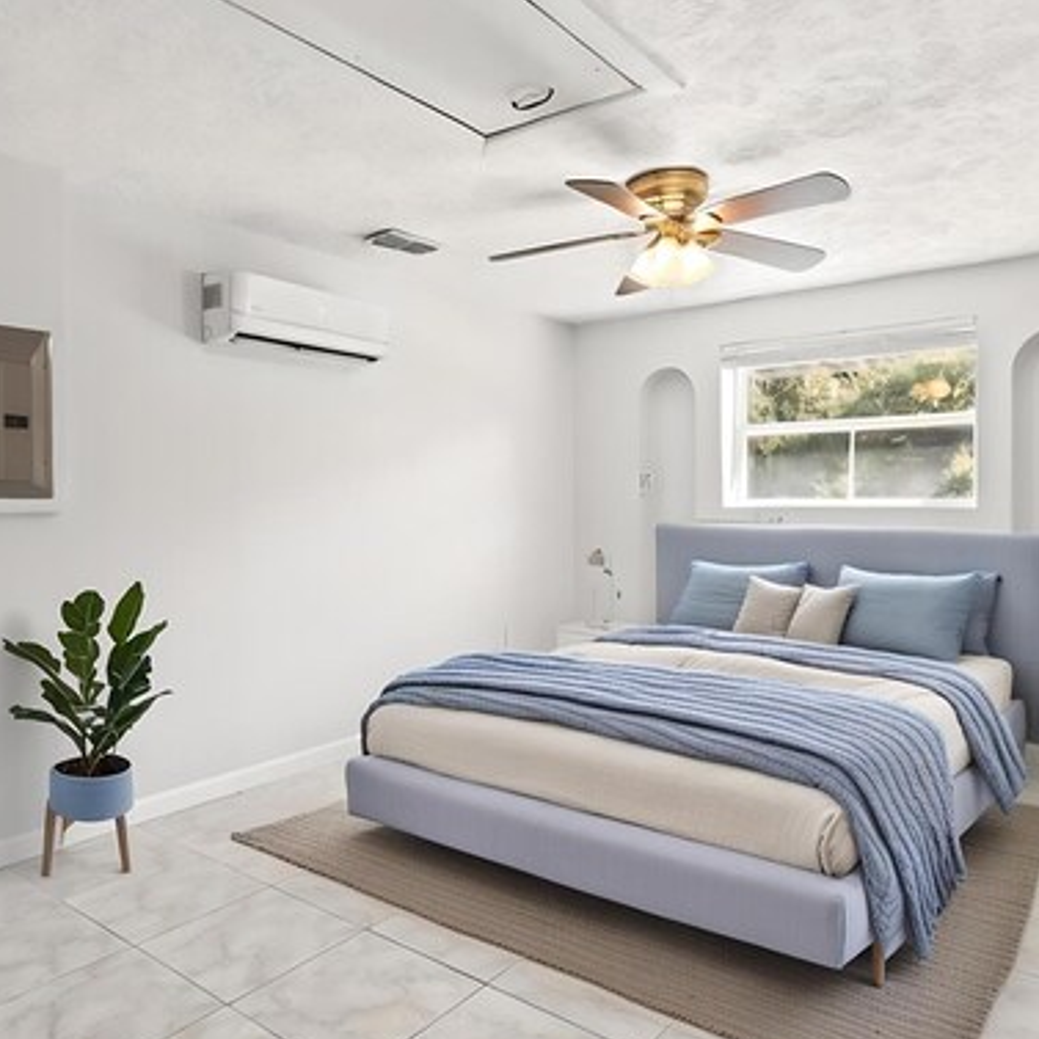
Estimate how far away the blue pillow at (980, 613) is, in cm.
441.8
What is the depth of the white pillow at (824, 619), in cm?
448.8
